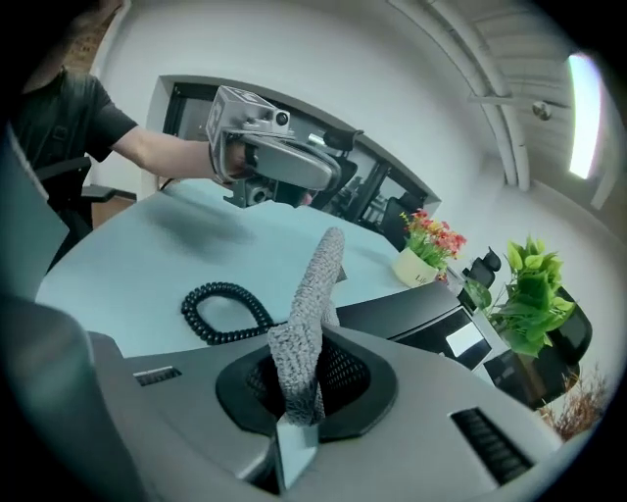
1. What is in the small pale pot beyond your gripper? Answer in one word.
Flowers
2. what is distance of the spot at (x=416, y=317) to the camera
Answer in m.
0.13 m.
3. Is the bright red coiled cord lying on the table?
The coiled cord is black.
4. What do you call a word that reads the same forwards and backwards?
A palindrome
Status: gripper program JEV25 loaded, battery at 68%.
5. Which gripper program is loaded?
JEV25
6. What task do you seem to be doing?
Handling a grey, cloth-like item
